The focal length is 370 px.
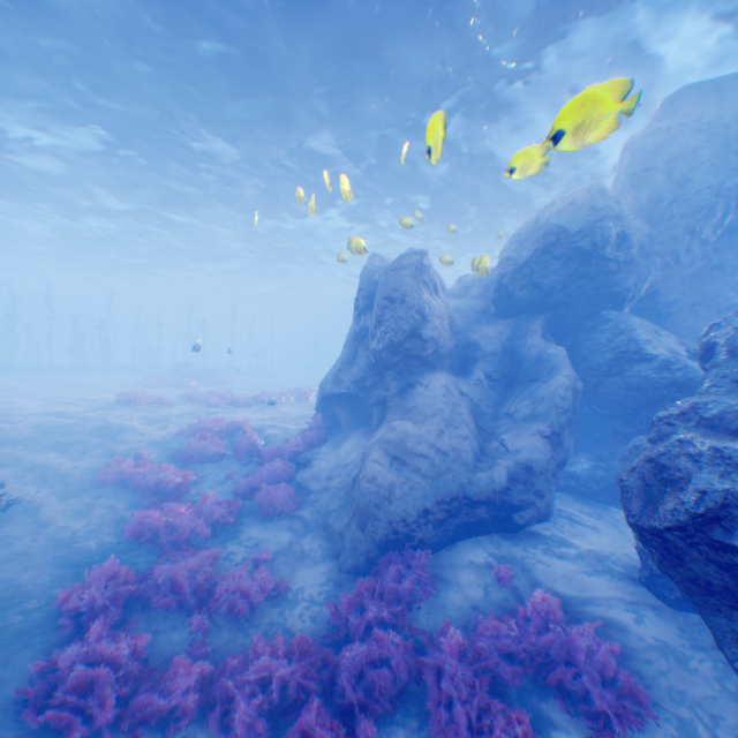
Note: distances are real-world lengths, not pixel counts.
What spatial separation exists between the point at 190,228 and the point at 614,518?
3330 centimetres

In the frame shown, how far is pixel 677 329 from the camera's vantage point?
39.2 feet

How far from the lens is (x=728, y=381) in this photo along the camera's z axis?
646 centimetres

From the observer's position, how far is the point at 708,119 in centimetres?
1158

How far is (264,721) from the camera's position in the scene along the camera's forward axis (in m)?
5.37

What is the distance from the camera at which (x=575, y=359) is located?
11398mm

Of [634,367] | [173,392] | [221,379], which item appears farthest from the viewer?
[221,379]

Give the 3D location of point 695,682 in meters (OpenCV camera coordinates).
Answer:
(4.97, 4.76, 5.61)

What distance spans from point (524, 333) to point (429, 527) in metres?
6.63

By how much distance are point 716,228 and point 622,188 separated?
3.05 metres

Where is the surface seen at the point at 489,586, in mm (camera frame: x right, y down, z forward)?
(2429, 4381, 7438)

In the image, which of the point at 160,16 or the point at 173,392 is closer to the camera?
the point at 160,16

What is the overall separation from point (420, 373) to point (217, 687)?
7831 millimetres

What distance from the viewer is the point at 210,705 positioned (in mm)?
5590

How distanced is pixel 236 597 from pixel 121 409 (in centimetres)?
1379

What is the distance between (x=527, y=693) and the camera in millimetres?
5758

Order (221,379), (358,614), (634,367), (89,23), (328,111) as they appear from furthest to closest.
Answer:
1. (221,379)
2. (328,111)
3. (89,23)
4. (634,367)
5. (358,614)

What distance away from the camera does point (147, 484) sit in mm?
10930

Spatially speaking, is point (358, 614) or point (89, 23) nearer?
point (358, 614)

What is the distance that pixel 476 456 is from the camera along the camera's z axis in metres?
9.16

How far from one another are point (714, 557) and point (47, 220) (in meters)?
42.1

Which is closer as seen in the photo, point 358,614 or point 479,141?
point 358,614

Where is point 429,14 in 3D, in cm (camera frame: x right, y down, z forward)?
(169, -989, 1030)
